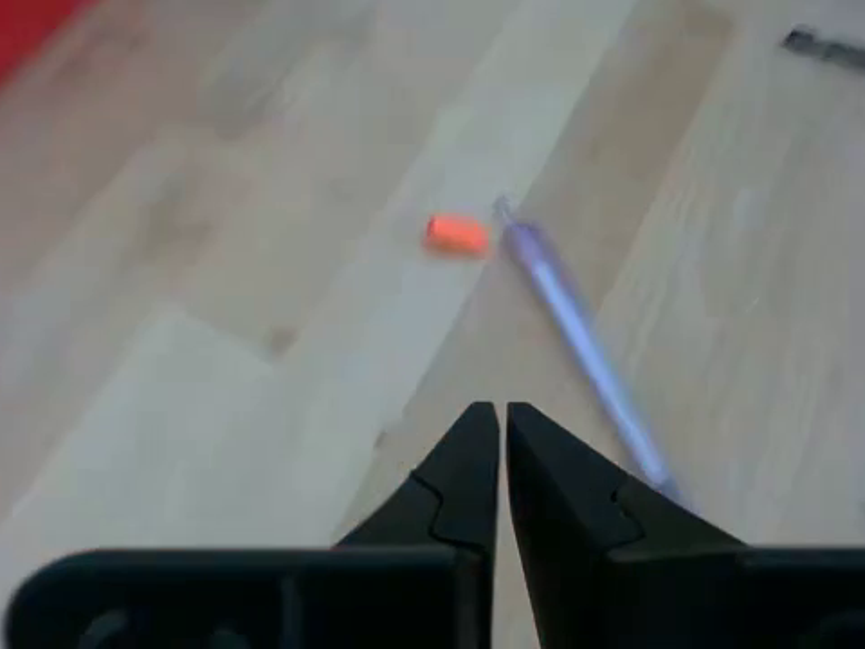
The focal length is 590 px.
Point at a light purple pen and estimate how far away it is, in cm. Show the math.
Position in the image: (527, 242)
Edges: (499, 197), (682, 502)
Apparent size = sqrt((682 - 499)^2 + (502 - 197)^2) = 356 px
Real size: about 13.4 cm
Distance = focal length * real size / apparent size = 590 * 13.4 / 356 = 22.2 cm
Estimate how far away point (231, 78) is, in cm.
23.7
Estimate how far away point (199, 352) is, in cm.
20.4
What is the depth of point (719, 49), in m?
0.271
